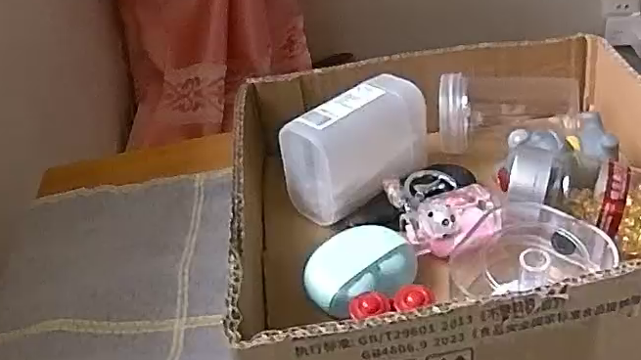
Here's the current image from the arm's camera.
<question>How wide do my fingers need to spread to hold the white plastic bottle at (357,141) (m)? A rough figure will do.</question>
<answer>0.06 m</answer>
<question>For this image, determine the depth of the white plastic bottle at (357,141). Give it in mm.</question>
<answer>411 mm</answer>
